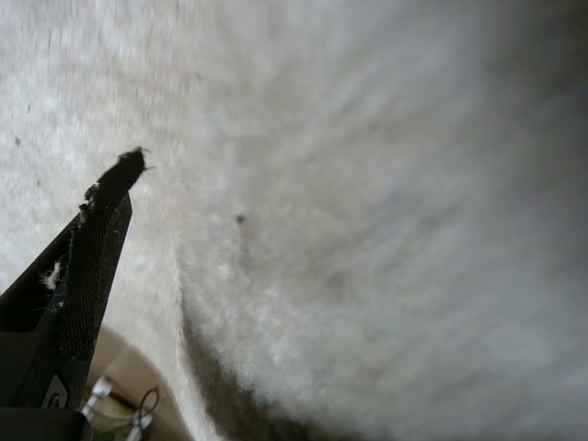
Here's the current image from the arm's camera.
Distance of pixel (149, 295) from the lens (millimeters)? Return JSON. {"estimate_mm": 446}
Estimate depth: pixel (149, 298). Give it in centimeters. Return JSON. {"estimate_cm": 45.3}
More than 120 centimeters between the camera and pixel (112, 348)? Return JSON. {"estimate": false}
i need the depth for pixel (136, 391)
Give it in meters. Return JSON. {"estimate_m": 0.963}
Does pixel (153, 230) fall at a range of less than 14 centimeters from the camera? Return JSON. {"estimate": false}
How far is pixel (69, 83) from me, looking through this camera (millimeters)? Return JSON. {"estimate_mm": 240}
